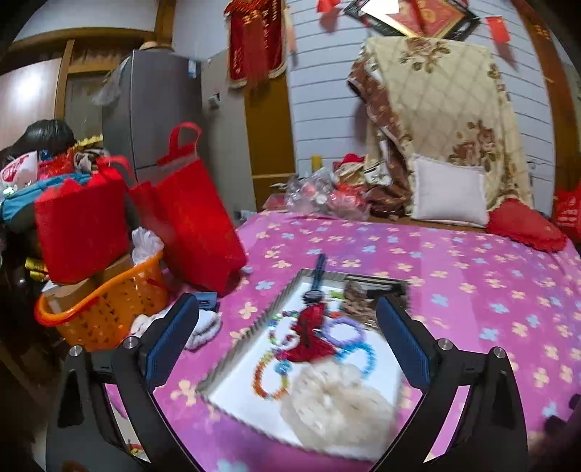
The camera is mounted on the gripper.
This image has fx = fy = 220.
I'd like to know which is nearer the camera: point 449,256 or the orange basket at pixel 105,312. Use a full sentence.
Of point 449,256 and the orange basket at pixel 105,312, the camera is closer to the orange basket at pixel 105,312.
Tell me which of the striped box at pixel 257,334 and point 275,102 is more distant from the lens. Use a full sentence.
Between the striped box at pixel 257,334 and point 275,102, the more distant from the lens is point 275,102.
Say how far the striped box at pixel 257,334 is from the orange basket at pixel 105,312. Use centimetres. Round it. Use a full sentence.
The distance of the striped box at pixel 257,334 from the orange basket at pixel 105,312 is about 28 cm.
